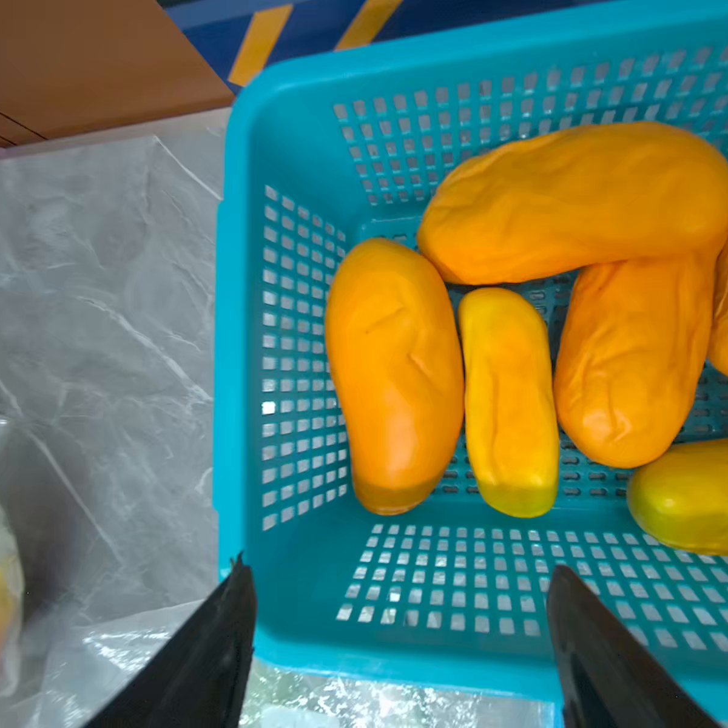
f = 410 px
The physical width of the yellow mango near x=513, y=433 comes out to 5 centimetres.
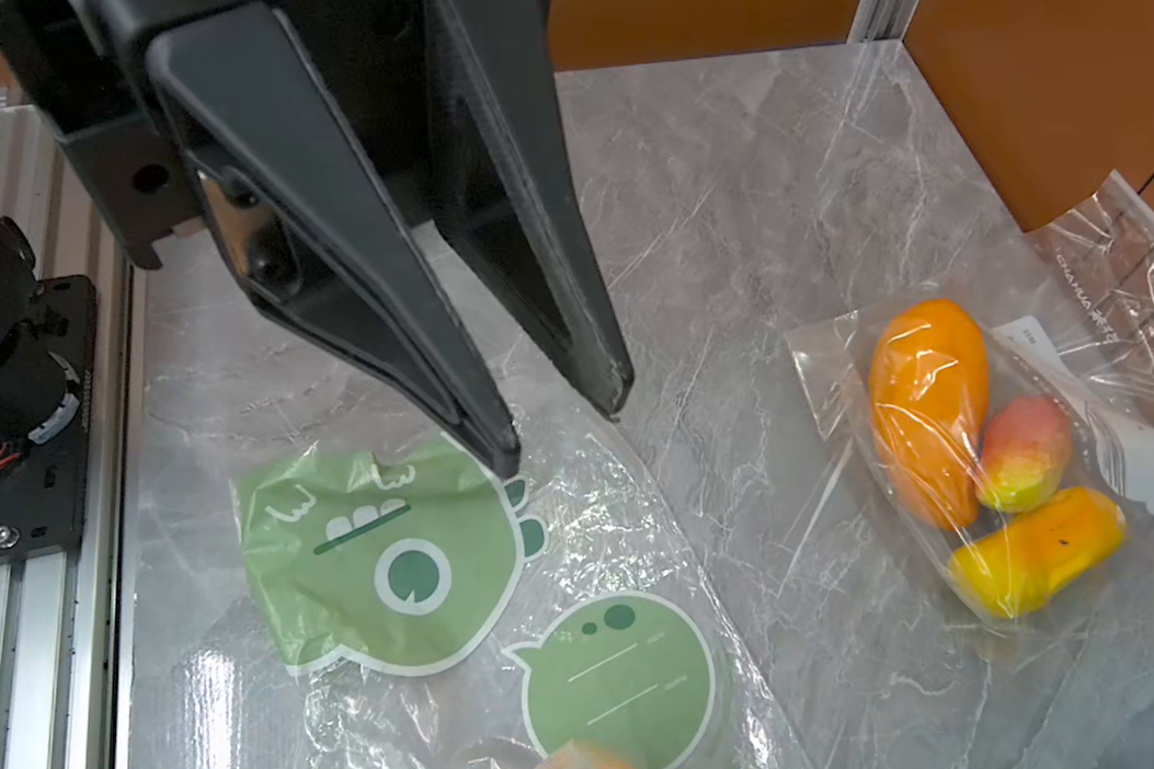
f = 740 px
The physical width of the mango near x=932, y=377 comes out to 7 centimetres.
